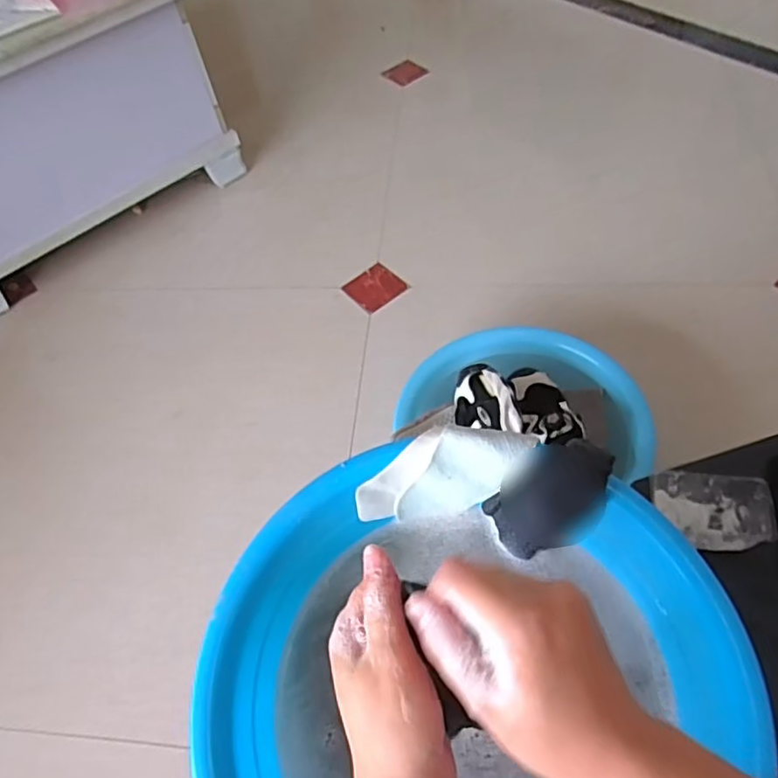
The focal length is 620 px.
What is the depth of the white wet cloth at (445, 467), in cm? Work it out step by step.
Opposite edges: (358, 517), (536, 439)
Physical size ≈ 16.3 cm
Size in pixels = sqrt((536 - 358)^2 + (517 - 439)^2) = 194 px
Distance from the camera = focal length * physical size / size in pixels = 620 * 16.3 / 194 = 52.1 cm
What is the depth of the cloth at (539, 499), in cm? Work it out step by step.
Opposite edges: (603, 449), (505, 548)
Physical size ≈ 11.2 cm
Size in pixels = sqrt((603 - 505)^2 + (548 - 449)^2) = 139 px
Distance from the camera = focal length * physical size / size in pixels = 620 * 11.2 / 139 = 50.0 cm
